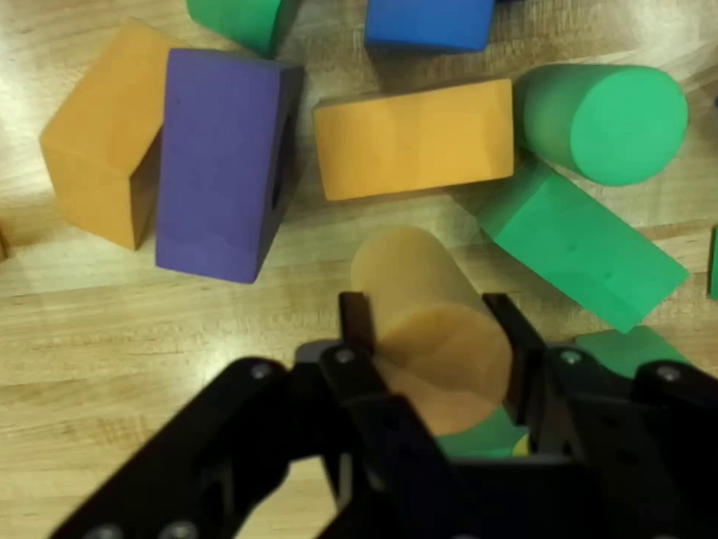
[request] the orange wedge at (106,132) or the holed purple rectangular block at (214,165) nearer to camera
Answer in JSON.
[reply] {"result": "holed purple rectangular block"}
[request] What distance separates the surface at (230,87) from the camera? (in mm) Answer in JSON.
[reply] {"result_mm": 169}
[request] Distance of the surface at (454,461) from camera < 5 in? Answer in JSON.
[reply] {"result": true}
